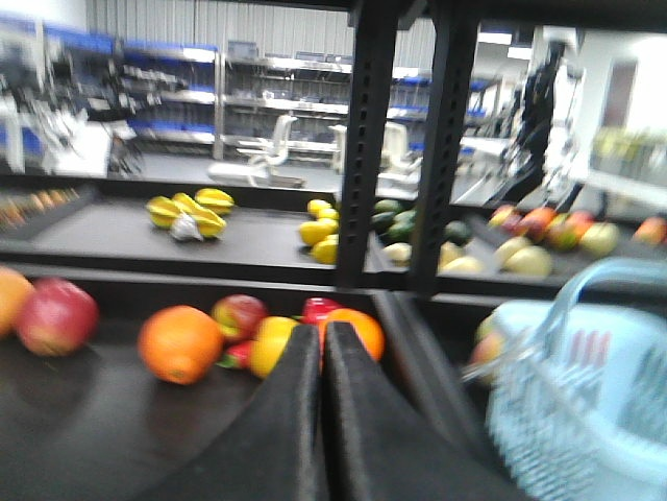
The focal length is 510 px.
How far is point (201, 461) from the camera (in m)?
0.067
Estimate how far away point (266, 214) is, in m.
1.554
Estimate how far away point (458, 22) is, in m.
0.743
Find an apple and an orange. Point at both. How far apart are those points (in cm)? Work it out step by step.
Apple: pixel (56, 320), depth ~ 66.3 cm
Orange: pixel (181, 341), depth ~ 62.7 cm
Gap in the image plane ~ 16.9 cm
Depth gap = 66.3 - 62.7 = 3.6 cm
Total distance = sqrt(gap in the image plane**2 + depth gap**2) = sqrt(16.9**2 + 3.6**2) = 17.3 cm
